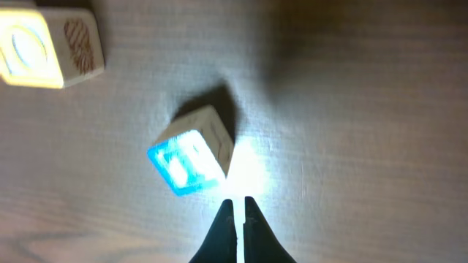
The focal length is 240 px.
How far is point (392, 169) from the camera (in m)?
0.131
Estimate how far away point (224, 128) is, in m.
0.132
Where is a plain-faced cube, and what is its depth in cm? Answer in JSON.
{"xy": [191, 153], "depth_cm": 10.7}
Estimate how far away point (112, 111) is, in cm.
14.0
